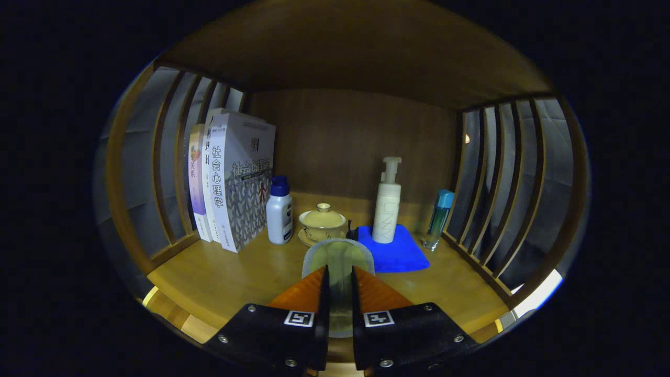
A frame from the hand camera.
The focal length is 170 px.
Operator: Find the distance between the table at (230, 277) and the camera. In mm, please.
Robot: 179 mm
Operator: Is it pixel (299, 236) or pixel (434, 288) that's farther from the camera?
Robot: pixel (299, 236)
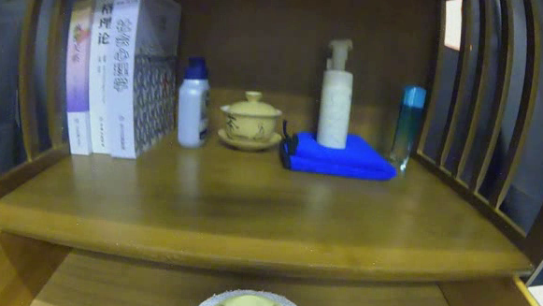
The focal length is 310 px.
Operator: Find the distance between the folded blue cloth at (339, 157) and the camera. In mm, please.
Robot: 375 mm
Operator: Is it the lidded teacup at (251, 118) or the varnished wooden countertop at (241, 211) that's farther from the camera?
Robot: the lidded teacup
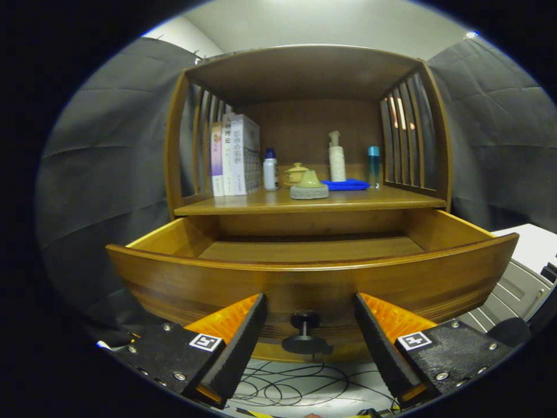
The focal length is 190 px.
Operator: Find the distance between pixel (335, 265) and the camera. In mm, please.
Robot: 129 mm
Operator: Is it pixel (249, 140) or pixel (466, 230) that's farther from the camera?
Robot: pixel (249, 140)
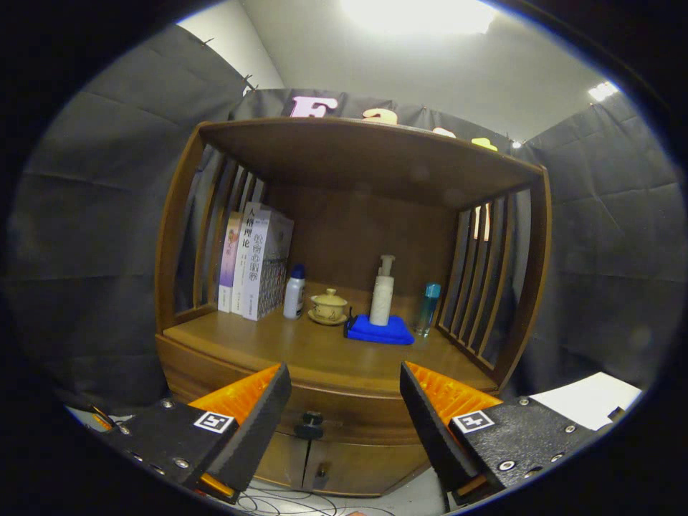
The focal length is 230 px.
Operator: Find the distance between the folded blue cloth at (379, 331) and the camera. In mm, please.
Robot: 445 mm
Operator: Is it the small white bottle at (294, 292) or the dark round knob at (310, 420) that's farther from the camera?
Robot: the small white bottle
